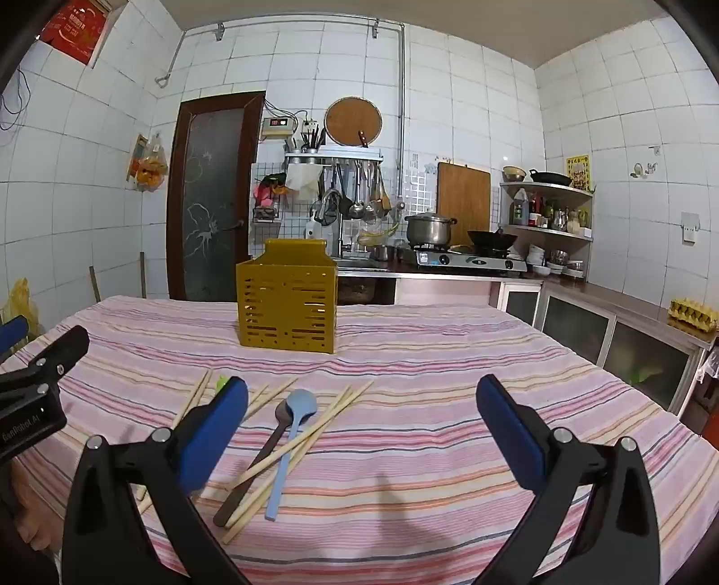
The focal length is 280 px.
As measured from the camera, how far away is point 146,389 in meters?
0.245

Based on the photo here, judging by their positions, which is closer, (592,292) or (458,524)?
(458,524)

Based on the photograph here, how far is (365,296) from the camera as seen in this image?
132.1 cm

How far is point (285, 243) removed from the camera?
0.450 metres

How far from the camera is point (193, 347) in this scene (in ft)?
1.223

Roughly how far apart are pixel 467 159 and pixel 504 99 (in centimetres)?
77.5

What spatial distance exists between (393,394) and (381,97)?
190.3 centimetres

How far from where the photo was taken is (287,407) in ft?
0.836

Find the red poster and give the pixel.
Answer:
(74, 24)

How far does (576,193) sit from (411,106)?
131.1cm

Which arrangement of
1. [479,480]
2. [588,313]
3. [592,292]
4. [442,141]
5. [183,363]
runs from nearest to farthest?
[479,480]
[183,363]
[588,313]
[592,292]
[442,141]

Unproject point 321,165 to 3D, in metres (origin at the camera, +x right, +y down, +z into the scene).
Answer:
(-0.230, -0.774, 1.509)

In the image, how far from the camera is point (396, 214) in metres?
1.685

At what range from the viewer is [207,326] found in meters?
0.455

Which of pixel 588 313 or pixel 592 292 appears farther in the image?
pixel 592 292

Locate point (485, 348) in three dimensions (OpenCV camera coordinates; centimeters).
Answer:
(20.5, 8.6, 41.9)

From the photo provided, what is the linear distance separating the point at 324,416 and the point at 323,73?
6.626 ft

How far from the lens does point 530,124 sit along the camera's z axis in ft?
5.578
